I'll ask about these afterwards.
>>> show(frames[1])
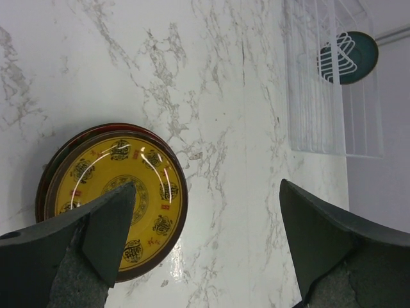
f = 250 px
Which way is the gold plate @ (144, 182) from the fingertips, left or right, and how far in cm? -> Left: 7.1 cm
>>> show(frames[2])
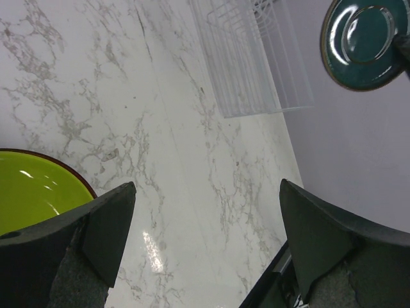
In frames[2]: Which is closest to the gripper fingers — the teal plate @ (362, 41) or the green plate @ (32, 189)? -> The green plate
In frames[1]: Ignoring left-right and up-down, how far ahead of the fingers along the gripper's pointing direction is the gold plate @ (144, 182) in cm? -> 7.6 cm
